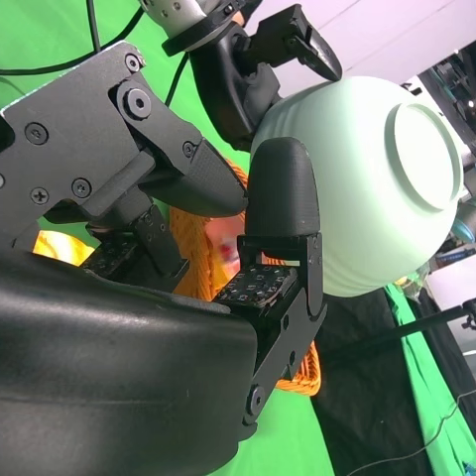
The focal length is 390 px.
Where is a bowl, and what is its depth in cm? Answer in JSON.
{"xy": [376, 178], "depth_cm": 27.0}
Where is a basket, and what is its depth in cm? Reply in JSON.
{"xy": [202, 242], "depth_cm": 37.2}
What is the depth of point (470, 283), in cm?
184.6
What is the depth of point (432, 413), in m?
0.81
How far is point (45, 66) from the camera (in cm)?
43.0
